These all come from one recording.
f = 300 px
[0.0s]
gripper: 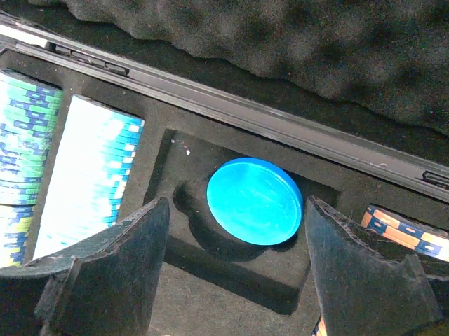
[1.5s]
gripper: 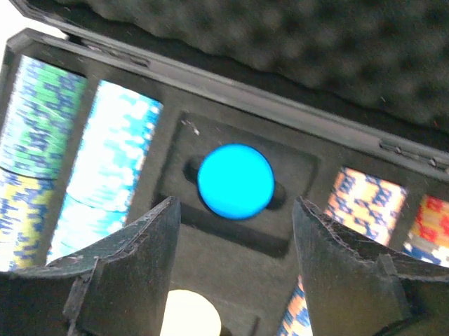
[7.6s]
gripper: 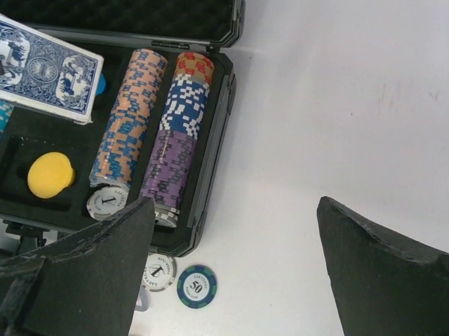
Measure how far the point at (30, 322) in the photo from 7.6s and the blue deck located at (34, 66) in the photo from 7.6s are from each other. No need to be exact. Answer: around 26 centimeters
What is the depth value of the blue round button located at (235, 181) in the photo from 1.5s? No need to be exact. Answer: around 20 centimeters
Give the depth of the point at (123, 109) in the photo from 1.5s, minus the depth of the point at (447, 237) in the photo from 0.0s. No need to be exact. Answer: 6 centimeters
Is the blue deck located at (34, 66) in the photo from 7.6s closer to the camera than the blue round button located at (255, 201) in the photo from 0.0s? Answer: no
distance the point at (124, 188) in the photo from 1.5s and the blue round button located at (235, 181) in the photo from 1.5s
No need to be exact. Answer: around 7 centimeters
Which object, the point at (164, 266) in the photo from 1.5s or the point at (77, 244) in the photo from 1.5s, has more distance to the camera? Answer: the point at (77, 244) in the photo from 1.5s
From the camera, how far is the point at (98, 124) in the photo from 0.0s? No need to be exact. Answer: around 14 centimeters
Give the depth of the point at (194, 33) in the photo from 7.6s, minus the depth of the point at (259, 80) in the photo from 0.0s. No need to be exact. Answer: 19 centimeters
